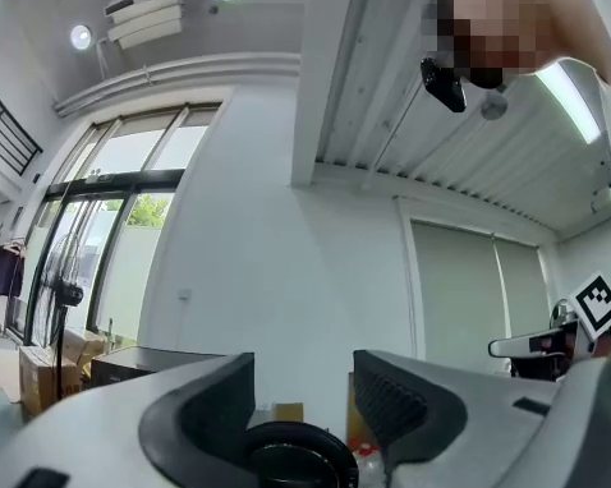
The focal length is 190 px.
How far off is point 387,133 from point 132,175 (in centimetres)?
312.2

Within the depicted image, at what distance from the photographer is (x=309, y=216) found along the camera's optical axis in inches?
70.53

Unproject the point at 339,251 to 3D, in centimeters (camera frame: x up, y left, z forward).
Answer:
(-6.0, -29.8, 168.4)

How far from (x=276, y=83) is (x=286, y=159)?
203.2 cm

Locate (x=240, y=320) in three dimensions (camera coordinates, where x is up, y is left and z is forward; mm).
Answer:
(-579, 496, 1370)

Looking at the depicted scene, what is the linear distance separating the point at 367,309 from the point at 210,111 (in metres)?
3.944

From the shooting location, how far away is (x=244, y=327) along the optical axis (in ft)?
4.431

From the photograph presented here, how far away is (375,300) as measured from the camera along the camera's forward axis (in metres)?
1.541

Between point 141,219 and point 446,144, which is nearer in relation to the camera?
point 446,144

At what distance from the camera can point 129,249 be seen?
1773mm

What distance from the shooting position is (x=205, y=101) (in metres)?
2.922

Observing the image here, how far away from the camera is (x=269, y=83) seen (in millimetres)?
2828

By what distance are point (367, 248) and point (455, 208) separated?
142.2cm

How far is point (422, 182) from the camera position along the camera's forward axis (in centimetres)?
207.3

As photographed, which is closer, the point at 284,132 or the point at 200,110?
the point at 284,132

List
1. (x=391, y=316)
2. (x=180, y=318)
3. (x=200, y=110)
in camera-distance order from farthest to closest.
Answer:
(x=200, y=110), (x=391, y=316), (x=180, y=318)

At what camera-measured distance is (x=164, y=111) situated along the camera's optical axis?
2.891m

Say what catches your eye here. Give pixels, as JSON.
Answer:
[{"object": "door", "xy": [302, 479]}]
